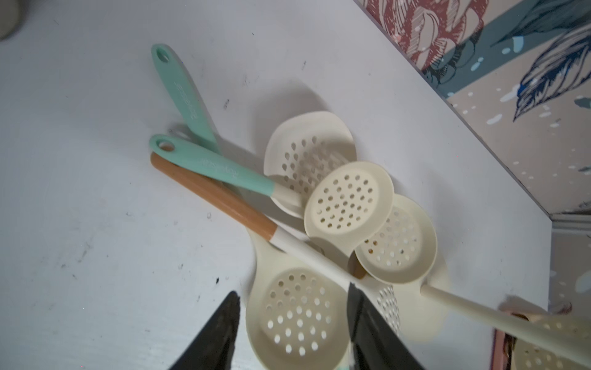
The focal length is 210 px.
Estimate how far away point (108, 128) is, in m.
0.177
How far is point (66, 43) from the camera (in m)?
0.170
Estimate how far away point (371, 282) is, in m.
0.236
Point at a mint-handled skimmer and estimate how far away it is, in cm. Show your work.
Location: (189, 156)
Opposite edges: (149, 140), (305, 201)
Apparent span = √((305 - 149)² + (201 - 140)²) = 168 px
Actual span ≈ 14.7 cm
Depth = focal length · actual span / apparent span = 210 · 14.7 / 168 = 18.4 cm
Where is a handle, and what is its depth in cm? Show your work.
Location: (175, 77)
Opposite edges: (176, 105), (196, 94)
Apparent span = √((196 - 176)² + (105 - 94)²) = 23 px
Actual span ≈ 2.2 cm
Depth = focal length · actual span / apparent span = 210 · 2.2 / 23 = 20.1 cm
